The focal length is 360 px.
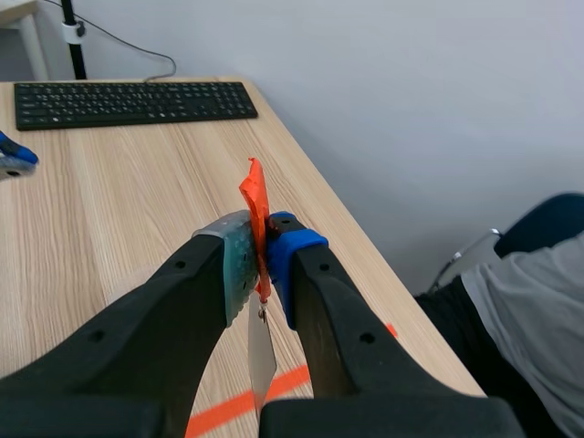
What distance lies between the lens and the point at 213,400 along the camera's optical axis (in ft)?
1.247

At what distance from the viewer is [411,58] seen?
73.2 centimetres

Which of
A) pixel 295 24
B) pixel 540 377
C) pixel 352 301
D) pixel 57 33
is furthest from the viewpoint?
pixel 57 33

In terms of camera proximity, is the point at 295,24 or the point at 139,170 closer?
the point at 139,170

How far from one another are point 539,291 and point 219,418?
585 millimetres

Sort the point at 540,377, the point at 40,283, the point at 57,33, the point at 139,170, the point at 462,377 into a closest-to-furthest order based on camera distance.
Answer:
the point at 40,283
the point at 462,377
the point at 139,170
the point at 540,377
the point at 57,33

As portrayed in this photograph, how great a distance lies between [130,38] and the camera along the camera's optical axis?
801mm

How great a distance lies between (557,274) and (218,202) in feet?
2.002

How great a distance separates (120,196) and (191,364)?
50.0cm

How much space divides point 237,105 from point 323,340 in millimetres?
715

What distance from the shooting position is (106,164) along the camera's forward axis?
1.826ft

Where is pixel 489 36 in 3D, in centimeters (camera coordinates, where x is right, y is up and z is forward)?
(36.3, 34.0, 66.5)

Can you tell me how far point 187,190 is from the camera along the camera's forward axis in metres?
0.565

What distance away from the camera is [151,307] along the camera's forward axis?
0.071 metres

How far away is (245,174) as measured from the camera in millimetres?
623

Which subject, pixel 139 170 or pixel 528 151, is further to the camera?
pixel 528 151

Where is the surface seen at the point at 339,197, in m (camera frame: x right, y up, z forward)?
(0.120, 0.055, 1.013)

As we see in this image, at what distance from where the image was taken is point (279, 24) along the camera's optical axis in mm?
735

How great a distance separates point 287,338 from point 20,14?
87.6 cm

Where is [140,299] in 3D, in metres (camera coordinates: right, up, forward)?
(-0.032, -0.017, 0.073)

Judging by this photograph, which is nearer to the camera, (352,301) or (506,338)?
(352,301)

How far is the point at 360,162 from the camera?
0.924 metres

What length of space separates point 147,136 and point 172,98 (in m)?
0.113
